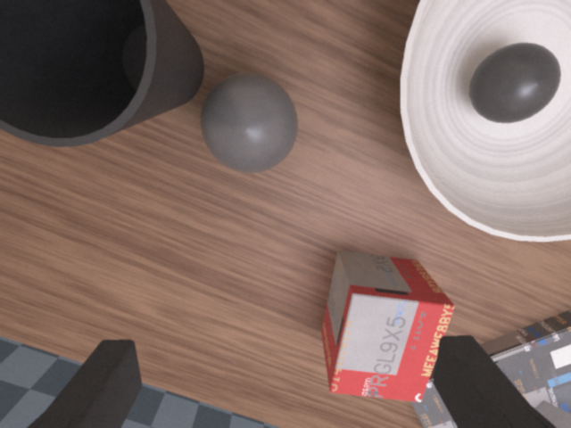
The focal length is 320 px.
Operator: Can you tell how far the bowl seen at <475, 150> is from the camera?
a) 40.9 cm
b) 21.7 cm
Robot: b) 21.7 cm
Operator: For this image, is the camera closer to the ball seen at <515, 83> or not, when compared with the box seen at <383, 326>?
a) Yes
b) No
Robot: a) Yes
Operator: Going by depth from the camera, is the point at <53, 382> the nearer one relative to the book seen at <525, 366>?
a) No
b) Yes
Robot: a) No
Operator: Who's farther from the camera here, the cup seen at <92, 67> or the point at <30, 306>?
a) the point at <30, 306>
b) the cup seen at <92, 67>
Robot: a) the point at <30, 306>
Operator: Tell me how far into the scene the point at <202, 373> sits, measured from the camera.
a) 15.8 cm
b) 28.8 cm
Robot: b) 28.8 cm
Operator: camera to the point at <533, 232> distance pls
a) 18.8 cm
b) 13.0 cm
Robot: a) 18.8 cm
